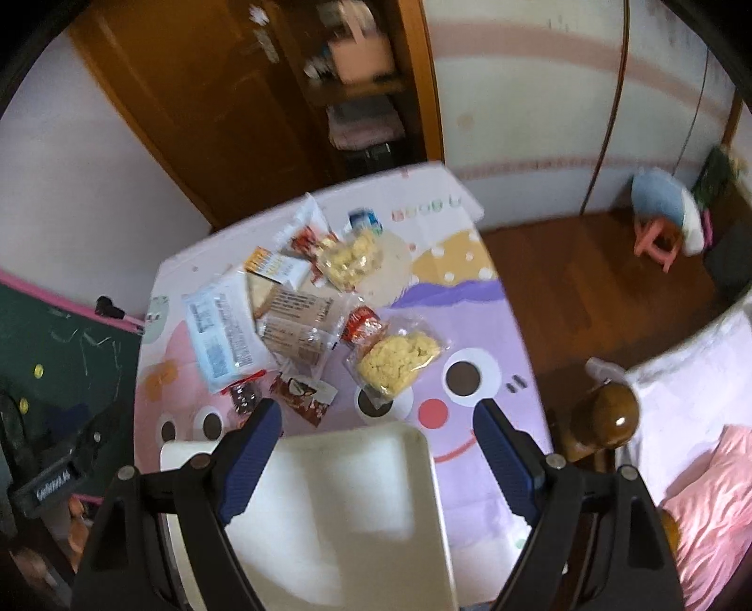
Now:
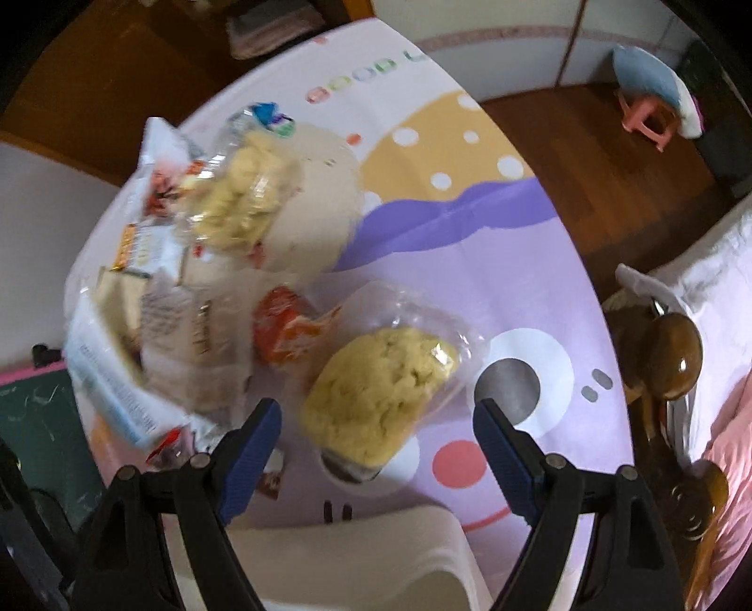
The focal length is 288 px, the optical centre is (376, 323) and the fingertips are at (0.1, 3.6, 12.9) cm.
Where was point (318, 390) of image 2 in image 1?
[373, 350]
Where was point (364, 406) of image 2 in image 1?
[392, 360]
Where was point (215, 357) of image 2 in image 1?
[325, 326]
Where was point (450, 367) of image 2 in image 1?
[435, 352]
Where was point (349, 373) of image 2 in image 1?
[389, 345]
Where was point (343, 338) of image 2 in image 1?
[388, 334]
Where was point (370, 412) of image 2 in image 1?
[395, 363]
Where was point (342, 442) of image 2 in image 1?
[378, 375]
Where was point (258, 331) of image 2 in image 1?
[350, 320]
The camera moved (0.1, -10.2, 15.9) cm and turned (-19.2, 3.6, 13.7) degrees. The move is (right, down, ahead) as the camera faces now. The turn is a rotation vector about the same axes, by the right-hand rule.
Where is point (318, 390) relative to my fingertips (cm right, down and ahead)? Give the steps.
Match in image 1: (373, 350)
Lens distortion: small
With the camera's turn undone = (373, 350) rotated by (19.2, -3.6, -13.7) degrees = (349, 255)
Parallax in y = 255 - 390 = -135 px
Pixels from centre = 255 - 323 = -68 px
Depth = (focal length * move down - pixels from centre * move ahead) / parallax = (288 * (-10.2) - (-68) * 15.9) / (-135) = (-2937.6 - (-1081.2)) / (-135) = -1856.4 / (-135) = 13.8 cm
Right of the camera ~ -2.9 cm
Down from the camera ~ 3.3 cm
From the fingertips = (right, down, depth) - fingertips = (-2.9, 3.3, 13.8) - (0.1, 3.6, 12.9) = (-3.0, -0.3, 0.9) cm
Is that point where the fingertips would close? maybe
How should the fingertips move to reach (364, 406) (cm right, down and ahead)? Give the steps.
Match in image 1: (392, 360)
Lens distortion: small
With the camera's turn undone = (392, 360) rotated by (19.2, -3.6, -13.7) degrees = (371, 261)
Parallax in y = 261 - 406 = -145 px
Pixels from centre = 261 - 323 = -62 px
Depth = (focal length * move down - pixels from centre * move ahead) / parallax = (288 * (-10.2) - (-62) * 15.9) / (-145) = (-2937.6 - (-985.8)) / (-145) = -1951.8 / (-145) = 13.5 cm
Right of the camera = (x - centre x) * depth / focal length = (364 - 376) * 13.5 / 288 = -0.6 cm
Down from the camera = (y - centre y) * depth / focal length = (406 - 323) * 13.5 / 288 = 3.9 cm
From the fingertips = (right, down, depth) - fingertips = (-0.6, 3.9, 13.5) - (0.1, 3.6, 12.9) = (-0.7, 0.3, 0.6) cm
Is that point where the fingertips would close? yes
